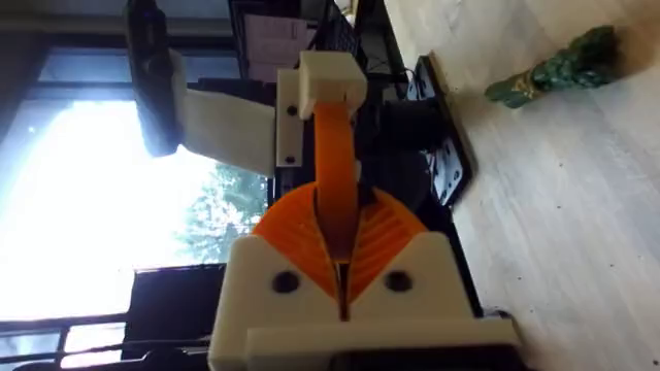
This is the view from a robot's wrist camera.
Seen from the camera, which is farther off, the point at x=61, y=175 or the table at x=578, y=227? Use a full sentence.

Out of the point at x=61, y=175 and the table at x=578, y=227, the one further from the camera is the point at x=61, y=175.

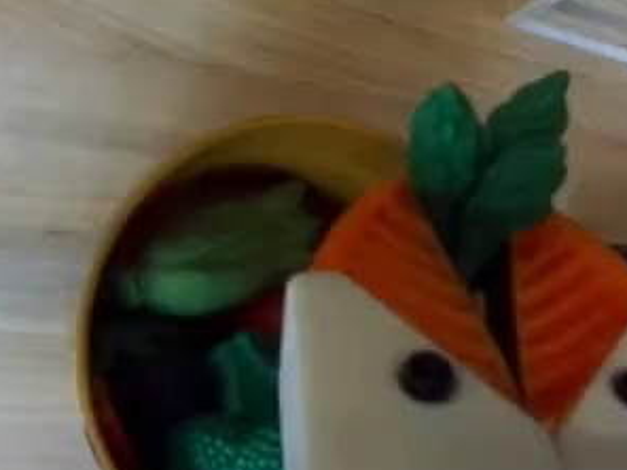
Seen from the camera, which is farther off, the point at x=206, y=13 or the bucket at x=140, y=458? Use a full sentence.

Out of the point at x=206, y=13 and the bucket at x=140, y=458, the one further from the camera is the point at x=206, y=13.

